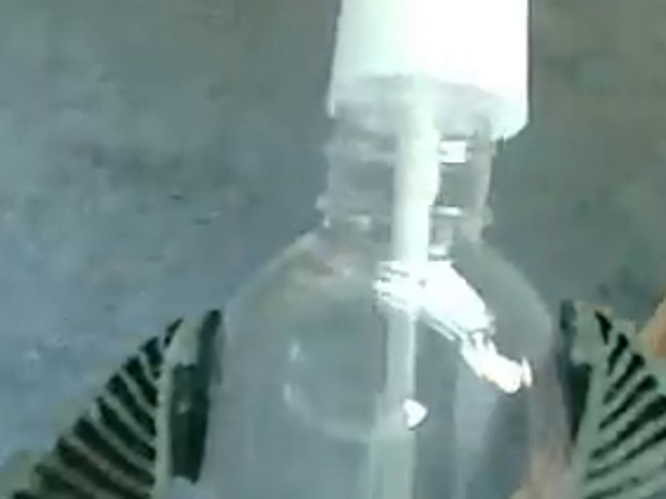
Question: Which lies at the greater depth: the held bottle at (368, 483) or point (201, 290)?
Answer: point (201, 290)

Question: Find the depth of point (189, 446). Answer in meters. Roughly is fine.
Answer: approx. 0.11 m

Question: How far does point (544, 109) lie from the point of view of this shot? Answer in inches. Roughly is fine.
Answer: approx. 16 in

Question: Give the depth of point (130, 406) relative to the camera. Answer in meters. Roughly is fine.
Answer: approx. 0.10 m

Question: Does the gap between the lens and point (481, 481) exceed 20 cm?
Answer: no

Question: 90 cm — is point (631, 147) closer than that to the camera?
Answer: yes

